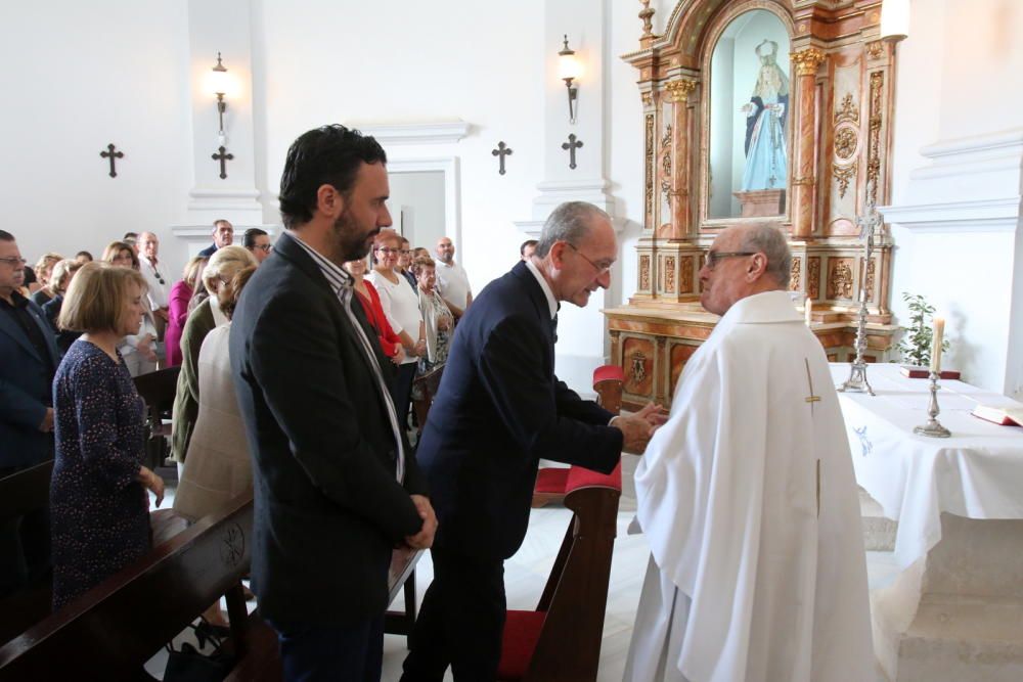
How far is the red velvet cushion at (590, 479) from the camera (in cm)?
218.8
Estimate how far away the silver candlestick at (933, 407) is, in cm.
269.3
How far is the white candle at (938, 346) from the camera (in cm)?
281.4
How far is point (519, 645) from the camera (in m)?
2.636
